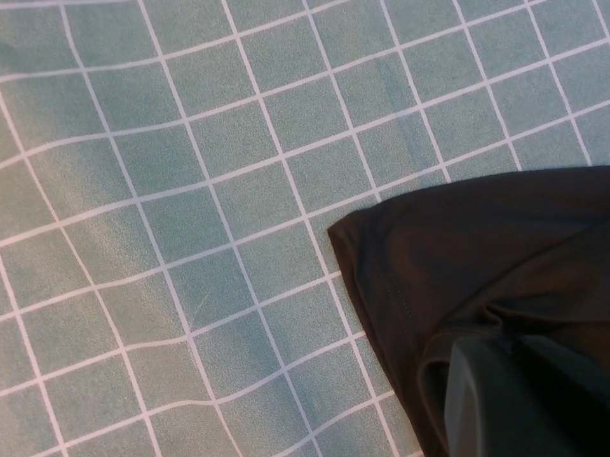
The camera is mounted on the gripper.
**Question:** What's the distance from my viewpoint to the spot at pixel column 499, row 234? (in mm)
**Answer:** ~355 mm

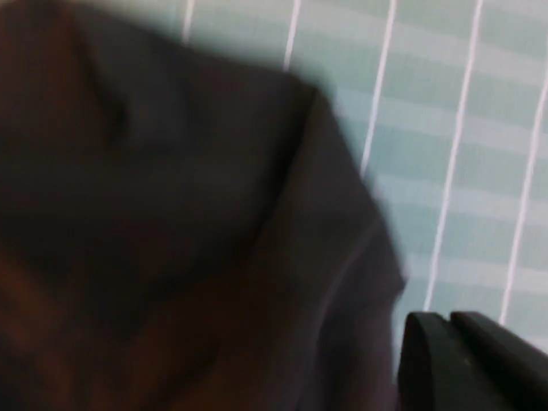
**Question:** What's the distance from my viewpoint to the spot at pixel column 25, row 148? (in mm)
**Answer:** ~211 mm

